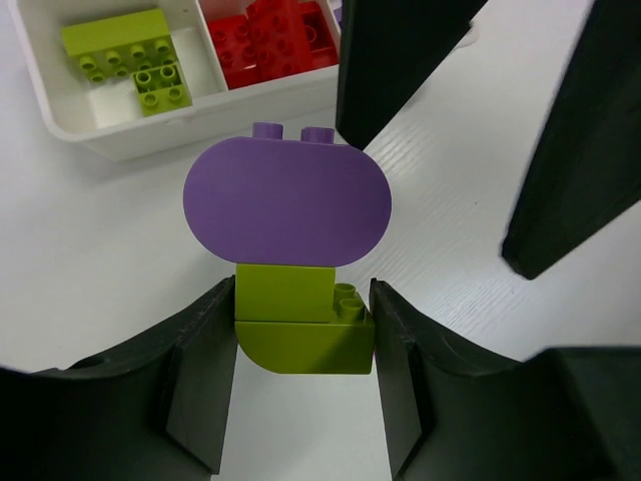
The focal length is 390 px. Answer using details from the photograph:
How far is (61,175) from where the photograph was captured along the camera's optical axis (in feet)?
0.859

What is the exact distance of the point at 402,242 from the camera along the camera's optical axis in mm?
299

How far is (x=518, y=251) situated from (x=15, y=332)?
11.53 inches

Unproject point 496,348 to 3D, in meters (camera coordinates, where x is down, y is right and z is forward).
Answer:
(0.083, 0.133, 0.302)

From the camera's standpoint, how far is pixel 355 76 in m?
0.131

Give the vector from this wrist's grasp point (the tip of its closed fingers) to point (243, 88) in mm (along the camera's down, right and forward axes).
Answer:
(-108, -41, 81)

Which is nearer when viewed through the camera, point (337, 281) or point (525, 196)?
point (525, 196)

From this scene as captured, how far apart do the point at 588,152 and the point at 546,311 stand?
29.1 centimetres

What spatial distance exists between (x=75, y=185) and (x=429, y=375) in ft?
0.902

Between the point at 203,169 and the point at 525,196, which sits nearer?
the point at 525,196

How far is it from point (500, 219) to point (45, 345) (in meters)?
0.338

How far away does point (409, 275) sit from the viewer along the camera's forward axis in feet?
0.973

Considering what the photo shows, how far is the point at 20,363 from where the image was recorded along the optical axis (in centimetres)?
24.4

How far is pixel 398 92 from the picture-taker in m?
0.141

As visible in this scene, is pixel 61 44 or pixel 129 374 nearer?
pixel 129 374

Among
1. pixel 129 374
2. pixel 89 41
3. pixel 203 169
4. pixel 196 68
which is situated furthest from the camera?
pixel 196 68

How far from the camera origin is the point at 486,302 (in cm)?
30.5

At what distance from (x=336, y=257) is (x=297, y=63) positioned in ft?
0.589

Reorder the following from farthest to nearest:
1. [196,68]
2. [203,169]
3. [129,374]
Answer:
[196,68], [203,169], [129,374]

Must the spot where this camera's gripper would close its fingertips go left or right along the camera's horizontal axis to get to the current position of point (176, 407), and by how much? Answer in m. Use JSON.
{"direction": "left", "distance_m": 0.024}

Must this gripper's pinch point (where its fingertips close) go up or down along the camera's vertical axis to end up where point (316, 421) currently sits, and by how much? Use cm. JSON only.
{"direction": "down", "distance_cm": 10.6}

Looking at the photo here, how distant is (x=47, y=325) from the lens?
0.817 feet

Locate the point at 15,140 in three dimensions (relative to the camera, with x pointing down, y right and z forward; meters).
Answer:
(-0.067, -0.206, 0.260)

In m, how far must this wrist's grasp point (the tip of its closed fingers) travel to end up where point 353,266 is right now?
0.143

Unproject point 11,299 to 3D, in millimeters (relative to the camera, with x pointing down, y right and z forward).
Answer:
(37, -199, 247)

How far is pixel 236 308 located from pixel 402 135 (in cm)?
23.2

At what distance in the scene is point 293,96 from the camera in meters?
0.257
